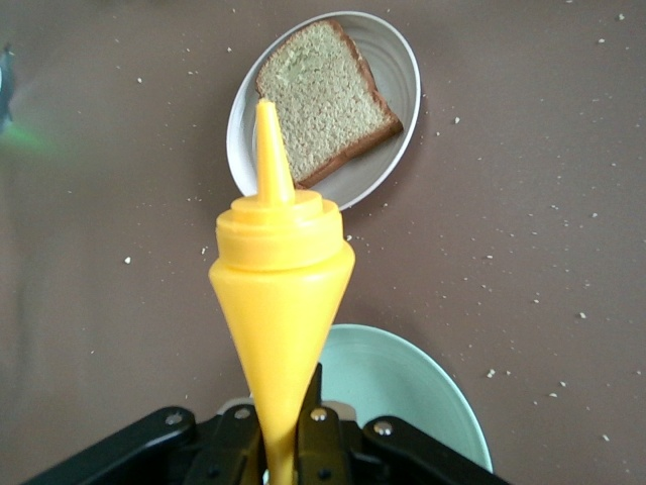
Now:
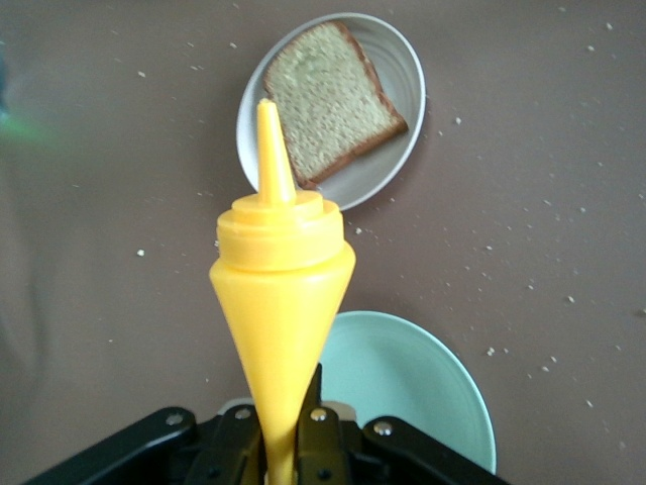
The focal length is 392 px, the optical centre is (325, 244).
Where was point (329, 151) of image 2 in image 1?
[319, 152]
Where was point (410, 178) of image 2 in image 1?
[405, 181]
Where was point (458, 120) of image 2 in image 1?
[457, 120]
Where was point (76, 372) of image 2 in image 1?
[56, 384]
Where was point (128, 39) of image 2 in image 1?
[129, 47]
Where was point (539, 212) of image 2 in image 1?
[545, 218]
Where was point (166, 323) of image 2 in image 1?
[148, 335]
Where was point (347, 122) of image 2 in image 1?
[339, 122]
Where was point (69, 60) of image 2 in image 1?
[72, 68]
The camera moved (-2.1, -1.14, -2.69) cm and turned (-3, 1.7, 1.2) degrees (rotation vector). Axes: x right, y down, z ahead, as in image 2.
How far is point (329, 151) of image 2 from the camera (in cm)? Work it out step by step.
Same point in image 1: (319, 152)
Lens distortion: small
With the camera's turn undone = (319, 152) rotated by (3, -1.7, -1.2) degrees = (305, 130)
Disparity in x = 305 − 329 = -24 px
Pixels from centre = 305 − 325 = -20 px
Depth = (focal length × move right − pixels from centre × move ahead) ÷ disparity = (392 × (-2.1) − (-20) × (-2.69)) ÷ (-24) = (-823.2 − 53.8) ÷ (-24) = -877 ÷ (-24) = 36.5 cm
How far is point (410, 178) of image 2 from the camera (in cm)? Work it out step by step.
Same point in image 1: (405, 181)
Lens distortion: small
With the camera's turn undone = (405, 181) rotated by (3, -1.7, -1.2) degrees = (392, 159)
Disparity in y = 159 − 178 = -19 px
Pixels from centre = 159 − 244 = -85 px
Depth = (focal length × move down − pixels from centre × move ahead) ÷ disparity = (392 × (-1.14) − (-85) × (-2.69)) ÷ (-19) = (-446.88 − 228.65) ÷ (-19) = -675.53 ÷ (-19) = 35.6 cm
